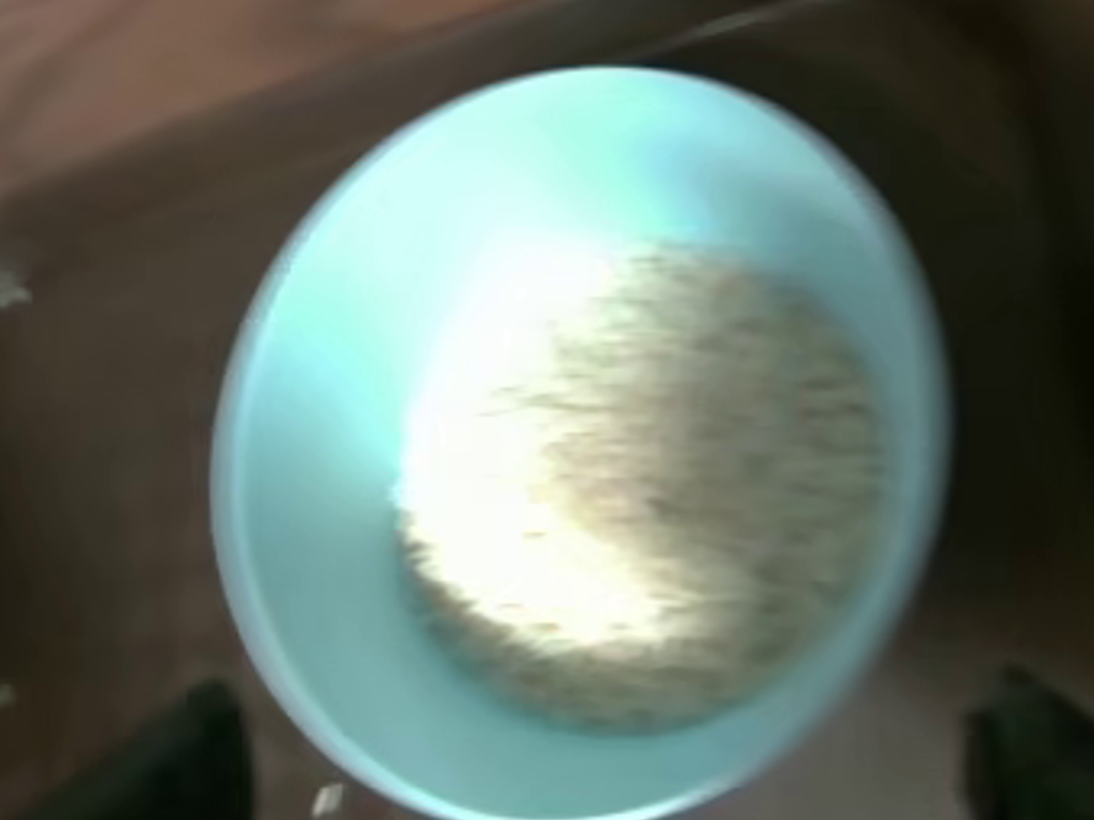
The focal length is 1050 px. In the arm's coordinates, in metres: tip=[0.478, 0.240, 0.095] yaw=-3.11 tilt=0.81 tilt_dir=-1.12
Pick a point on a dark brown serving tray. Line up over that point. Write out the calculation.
Dark brown serving tray: at (43, 602)
Where the gripper would land: (754, 746)
Error right in the picture: about -0.188 m
Error up in the picture: about 0.028 m
Picture right, in the arm's axes = (cos(yaw), sin(yaw)) = (cos(-3.11), sin(-3.11)) = (-1.000, -0.032)
Picture up, in the arm's axes = (-sin(yaw), cos(yaw)) = (0.032, -1.000)
Move = error right * picture right + error up * picture up = -0.188 * (-1.000, -0.032) + 0.028 * (0.032, -1.000) = (0.189, -0.022) m
New position = tip + move = (0.478, 0.240) + (0.189, -0.022) = (0.667, 0.218) m
Length of the move = sqrt(0.189^2 + (-0.022)^2) = 0.190 m
Lined up before the move (within 0.02 m)? 0.190 >= 0.02, so no
